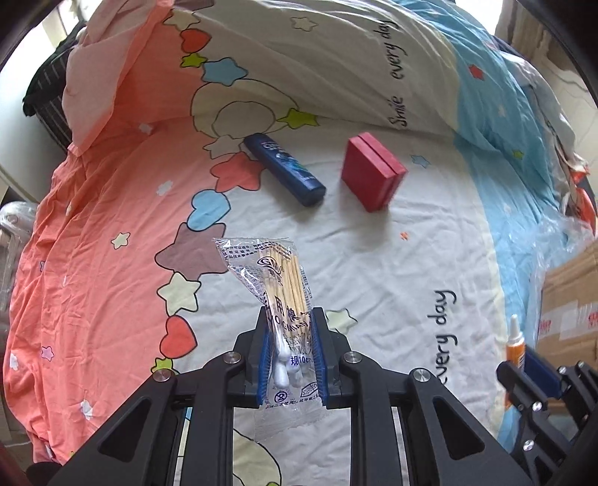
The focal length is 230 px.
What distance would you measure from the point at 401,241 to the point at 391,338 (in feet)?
0.375

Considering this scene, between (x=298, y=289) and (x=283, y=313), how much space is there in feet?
0.065

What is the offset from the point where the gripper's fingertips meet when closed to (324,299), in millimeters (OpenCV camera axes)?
(35, 9, 102)

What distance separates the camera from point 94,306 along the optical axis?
22.8 cm

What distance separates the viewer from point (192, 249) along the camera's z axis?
0.844 ft

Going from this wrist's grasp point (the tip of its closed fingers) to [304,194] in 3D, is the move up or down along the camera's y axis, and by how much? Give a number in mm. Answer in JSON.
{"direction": "up", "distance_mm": 104}

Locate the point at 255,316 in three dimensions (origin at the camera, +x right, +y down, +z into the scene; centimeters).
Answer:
(-3.6, 6.1, 22.8)

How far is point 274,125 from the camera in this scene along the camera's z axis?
0.338 meters

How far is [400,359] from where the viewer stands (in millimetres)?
205

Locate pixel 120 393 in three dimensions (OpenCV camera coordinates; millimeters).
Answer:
(-210, 170, 188)

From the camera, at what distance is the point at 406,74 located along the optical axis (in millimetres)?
229

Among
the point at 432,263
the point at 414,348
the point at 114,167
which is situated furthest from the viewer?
the point at 114,167

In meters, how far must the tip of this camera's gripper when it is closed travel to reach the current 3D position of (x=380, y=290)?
0.142

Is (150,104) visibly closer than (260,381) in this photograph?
No

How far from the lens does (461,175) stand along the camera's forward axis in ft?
0.981

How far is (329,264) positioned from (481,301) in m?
0.216

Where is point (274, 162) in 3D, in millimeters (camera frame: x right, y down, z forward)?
(-19, -115, 267)

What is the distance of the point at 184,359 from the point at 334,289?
177 mm

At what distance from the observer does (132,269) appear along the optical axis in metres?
0.249

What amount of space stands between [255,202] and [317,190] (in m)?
0.080

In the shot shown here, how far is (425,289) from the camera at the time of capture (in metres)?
0.232

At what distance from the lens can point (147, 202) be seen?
0.941 feet

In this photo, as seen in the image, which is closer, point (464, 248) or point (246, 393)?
point (246, 393)

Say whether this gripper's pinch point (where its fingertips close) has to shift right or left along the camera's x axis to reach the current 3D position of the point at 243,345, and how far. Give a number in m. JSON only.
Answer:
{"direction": "left", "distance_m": 0.019}

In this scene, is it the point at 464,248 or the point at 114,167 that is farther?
the point at 114,167

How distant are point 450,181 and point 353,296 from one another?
0.260 metres

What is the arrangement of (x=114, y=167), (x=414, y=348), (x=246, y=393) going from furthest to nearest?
1. (x=114, y=167)
2. (x=414, y=348)
3. (x=246, y=393)
